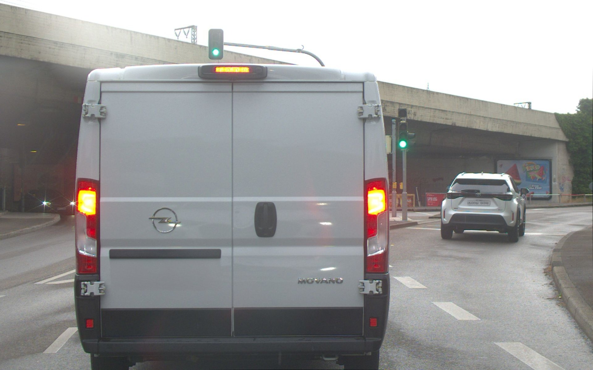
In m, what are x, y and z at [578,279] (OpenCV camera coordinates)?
(3.88, 1.34, 14.47)

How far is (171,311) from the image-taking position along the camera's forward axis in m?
6.66

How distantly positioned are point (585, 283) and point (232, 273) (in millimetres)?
8084

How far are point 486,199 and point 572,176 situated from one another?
50971 mm

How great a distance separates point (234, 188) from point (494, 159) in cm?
6681

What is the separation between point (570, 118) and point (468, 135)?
9374 mm

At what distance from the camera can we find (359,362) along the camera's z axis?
22.0 feet

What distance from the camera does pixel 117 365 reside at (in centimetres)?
690

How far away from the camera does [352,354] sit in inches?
260

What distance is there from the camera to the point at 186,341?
6635mm

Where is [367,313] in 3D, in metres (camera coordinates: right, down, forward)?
(0.46, 0.83, 6.68)

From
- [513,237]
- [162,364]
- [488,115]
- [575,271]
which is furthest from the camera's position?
[488,115]

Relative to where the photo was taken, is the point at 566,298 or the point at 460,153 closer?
the point at 566,298

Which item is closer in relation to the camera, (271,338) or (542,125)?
(271,338)

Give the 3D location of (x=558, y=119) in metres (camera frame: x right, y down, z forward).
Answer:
(17.44, -4.08, 69.94)

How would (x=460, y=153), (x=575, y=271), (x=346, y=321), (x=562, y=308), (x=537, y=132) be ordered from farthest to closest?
(x=460, y=153) > (x=537, y=132) > (x=575, y=271) > (x=562, y=308) > (x=346, y=321)

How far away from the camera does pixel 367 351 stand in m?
6.61

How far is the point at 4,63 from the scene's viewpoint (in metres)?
38.3

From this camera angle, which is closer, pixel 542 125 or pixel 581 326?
pixel 581 326

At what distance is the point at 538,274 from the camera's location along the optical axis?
1637 cm

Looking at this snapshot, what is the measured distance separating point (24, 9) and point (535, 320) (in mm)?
29209

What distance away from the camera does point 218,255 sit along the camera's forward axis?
671 cm

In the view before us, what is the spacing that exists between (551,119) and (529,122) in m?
3.25
